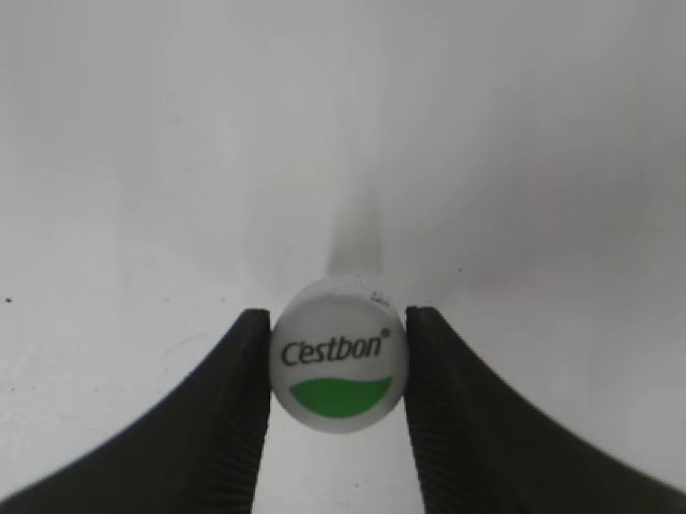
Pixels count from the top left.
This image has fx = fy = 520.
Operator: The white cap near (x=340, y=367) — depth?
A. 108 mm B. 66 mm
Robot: A
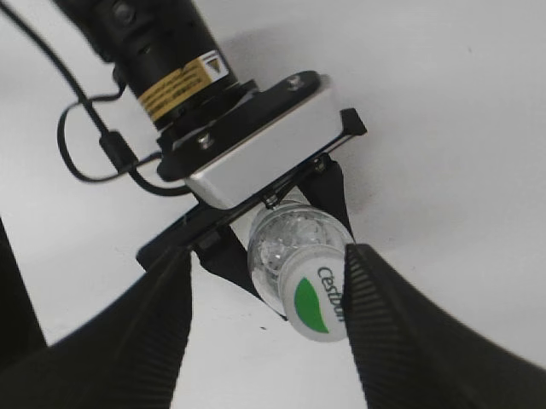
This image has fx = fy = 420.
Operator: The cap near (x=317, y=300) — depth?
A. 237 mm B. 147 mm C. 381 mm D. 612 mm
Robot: B
